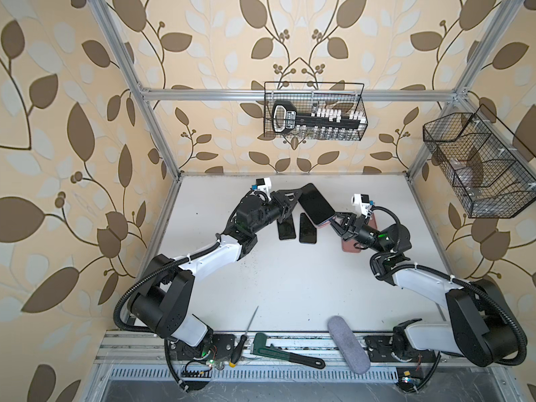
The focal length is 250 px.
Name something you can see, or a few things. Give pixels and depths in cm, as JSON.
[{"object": "grey oblong pouch", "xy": [344, 340], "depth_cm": 73.4}, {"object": "black socket set rail", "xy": [285, 116], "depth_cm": 84.2}]
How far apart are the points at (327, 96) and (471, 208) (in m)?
0.59
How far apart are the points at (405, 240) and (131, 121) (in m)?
0.99
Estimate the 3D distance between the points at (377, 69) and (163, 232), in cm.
104.5
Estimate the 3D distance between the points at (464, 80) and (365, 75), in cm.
34.7
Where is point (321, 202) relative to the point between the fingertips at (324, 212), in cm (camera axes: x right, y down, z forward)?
-0.6, -3.2, 0.8
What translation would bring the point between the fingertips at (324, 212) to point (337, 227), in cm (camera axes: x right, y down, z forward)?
3.3, 4.0, -2.9
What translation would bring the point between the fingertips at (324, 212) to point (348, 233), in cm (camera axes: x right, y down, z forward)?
5.9, 5.5, -5.1
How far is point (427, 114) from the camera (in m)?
1.01
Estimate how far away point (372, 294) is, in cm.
85.2
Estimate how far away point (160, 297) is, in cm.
46.8
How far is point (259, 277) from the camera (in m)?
0.90
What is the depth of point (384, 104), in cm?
97.7
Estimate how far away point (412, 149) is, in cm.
114.6
